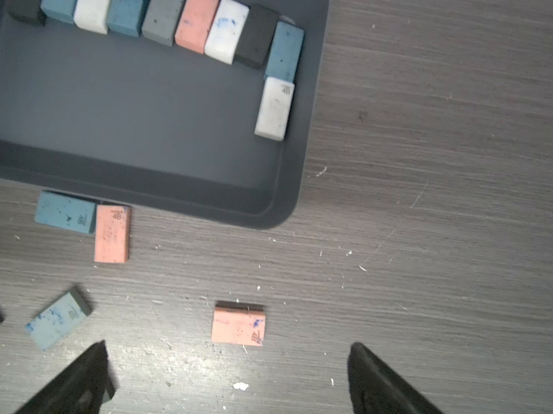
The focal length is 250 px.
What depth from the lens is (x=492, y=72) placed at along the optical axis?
27.2cm

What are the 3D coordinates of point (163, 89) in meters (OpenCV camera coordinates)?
(-0.098, -0.095, 0.204)

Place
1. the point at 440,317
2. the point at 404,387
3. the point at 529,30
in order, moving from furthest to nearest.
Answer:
the point at 529,30 → the point at 440,317 → the point at 404,387

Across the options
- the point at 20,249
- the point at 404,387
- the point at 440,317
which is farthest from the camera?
the point at 440,317

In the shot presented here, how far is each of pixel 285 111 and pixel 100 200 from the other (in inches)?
6.75

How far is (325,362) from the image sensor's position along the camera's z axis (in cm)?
23.0

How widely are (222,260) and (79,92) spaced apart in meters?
0.182

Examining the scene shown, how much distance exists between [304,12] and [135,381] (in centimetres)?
32.6

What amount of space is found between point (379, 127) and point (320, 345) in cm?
19.1

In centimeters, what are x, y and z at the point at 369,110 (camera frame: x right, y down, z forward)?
(8.1, -8.1, 24.5)

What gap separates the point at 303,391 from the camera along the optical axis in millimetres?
226

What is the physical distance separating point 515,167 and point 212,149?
11.01 inches

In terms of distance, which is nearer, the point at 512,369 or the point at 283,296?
the point at 283,296

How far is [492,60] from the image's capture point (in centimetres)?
27.2

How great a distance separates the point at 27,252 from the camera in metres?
0.180

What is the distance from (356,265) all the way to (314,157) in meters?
0.097

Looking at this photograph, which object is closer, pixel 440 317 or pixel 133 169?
pixel 133 169

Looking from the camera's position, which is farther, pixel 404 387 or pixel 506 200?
pixel 506 200

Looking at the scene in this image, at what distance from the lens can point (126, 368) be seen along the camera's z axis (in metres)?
0.194

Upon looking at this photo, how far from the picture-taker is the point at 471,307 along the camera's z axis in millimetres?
260

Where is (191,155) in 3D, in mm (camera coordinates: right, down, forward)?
(-74, -41, 208)

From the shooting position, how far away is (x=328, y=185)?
0.772ft

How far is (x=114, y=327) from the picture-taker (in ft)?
0.633
